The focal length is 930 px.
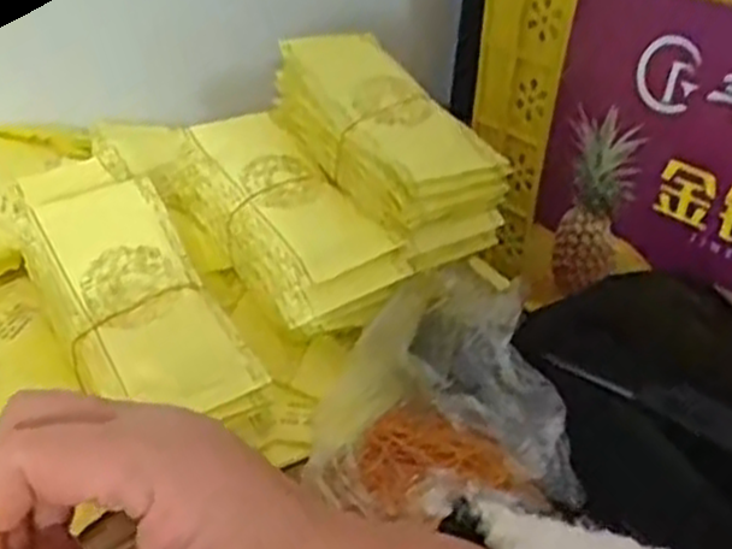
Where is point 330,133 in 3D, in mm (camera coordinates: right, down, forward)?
(-25, -99, 650)

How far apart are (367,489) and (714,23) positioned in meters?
0.339

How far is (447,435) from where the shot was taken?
0.535 m

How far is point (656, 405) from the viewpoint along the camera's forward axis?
0.530 m

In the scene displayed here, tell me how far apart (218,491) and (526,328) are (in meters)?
0.463

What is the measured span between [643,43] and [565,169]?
10.5cm

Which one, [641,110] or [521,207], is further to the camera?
[521,207]

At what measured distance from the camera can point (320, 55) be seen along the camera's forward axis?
2.205 feet

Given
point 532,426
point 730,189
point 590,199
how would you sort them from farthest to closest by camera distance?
point 590,199 > point 730,189 > point 532,426

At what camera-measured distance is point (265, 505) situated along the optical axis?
0.275 m

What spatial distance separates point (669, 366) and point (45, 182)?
45.3cm

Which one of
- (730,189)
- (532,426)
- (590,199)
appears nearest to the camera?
(532,426)

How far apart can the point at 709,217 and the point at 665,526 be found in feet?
0.641

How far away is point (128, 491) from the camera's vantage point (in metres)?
0.261

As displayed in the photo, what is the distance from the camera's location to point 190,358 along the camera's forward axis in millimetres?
505

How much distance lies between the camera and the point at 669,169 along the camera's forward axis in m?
0.606

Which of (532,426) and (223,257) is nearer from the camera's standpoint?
(532,426)

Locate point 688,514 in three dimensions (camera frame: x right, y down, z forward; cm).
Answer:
(18.0, 13.5, 52.4)

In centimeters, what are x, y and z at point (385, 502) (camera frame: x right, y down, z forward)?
(1.1, 12.5, 50.7)

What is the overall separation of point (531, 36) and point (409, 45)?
0.475 meters

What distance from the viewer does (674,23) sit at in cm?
57.8

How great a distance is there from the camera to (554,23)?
0.644 metres

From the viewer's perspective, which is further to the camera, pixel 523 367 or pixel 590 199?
pixel 590 199
